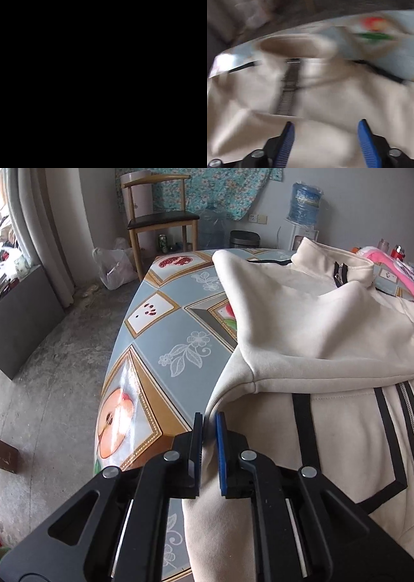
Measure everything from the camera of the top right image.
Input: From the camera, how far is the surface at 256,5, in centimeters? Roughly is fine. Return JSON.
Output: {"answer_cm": 122}
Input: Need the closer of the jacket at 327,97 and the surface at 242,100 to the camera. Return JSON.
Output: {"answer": "jacket at 327,97"}
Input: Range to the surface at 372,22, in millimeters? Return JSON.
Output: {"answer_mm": 298}
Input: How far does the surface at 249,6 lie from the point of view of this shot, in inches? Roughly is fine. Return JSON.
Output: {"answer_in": 48}
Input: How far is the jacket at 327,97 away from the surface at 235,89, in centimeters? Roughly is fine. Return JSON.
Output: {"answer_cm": 23}
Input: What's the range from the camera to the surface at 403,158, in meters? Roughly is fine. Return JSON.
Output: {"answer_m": 0.06}
